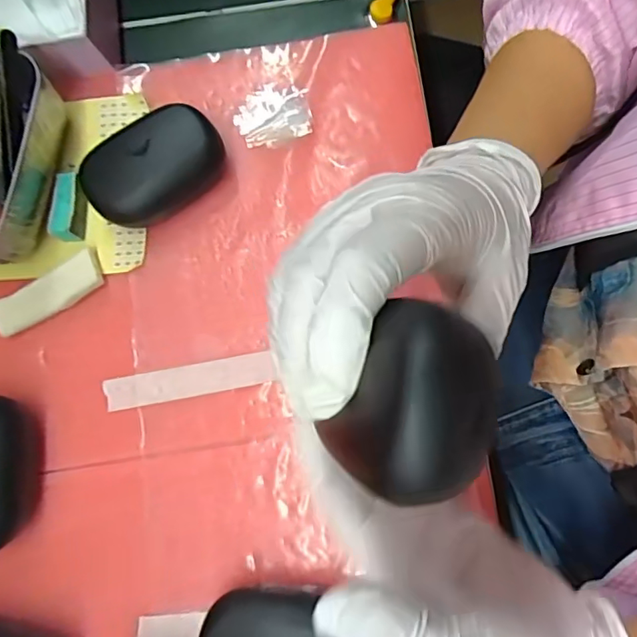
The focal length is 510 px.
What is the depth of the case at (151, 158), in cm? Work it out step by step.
Endpoints: (91, 206), (216, 128)
Real size ≈ 9.1 cm
Size in pixels = √((216 - 91)² + (206 - 128)²) = 147 px
Distance from the camera = focal length · real size / size in pixels = 510 · 9.1 / 147 = 31.6 cm
